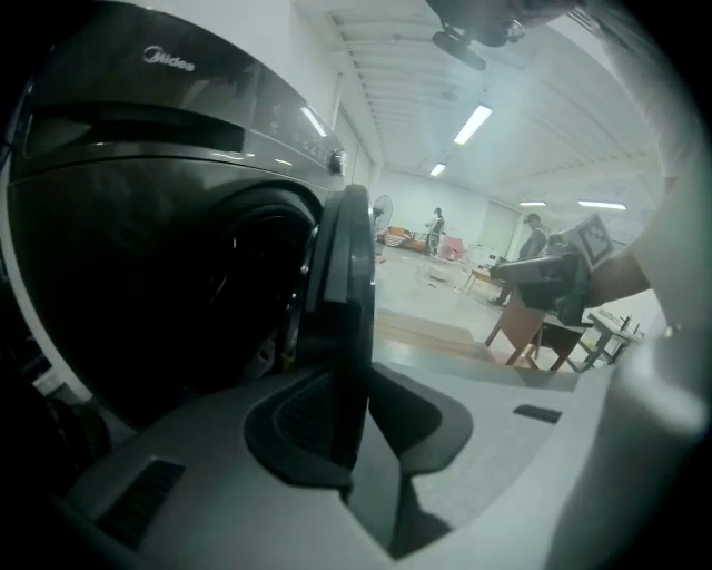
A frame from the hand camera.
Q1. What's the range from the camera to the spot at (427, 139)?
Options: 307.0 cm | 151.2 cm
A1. 307.0 cm

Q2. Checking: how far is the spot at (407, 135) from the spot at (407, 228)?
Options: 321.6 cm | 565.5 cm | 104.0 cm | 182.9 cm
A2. 321.6 cm

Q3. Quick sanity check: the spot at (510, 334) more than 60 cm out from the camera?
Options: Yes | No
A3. Yes

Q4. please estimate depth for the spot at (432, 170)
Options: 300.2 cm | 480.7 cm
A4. 480.7 cm

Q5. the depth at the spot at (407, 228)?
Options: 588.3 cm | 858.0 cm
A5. 588.3 cm

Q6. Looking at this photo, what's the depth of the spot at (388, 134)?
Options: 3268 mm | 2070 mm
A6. 3268 mm

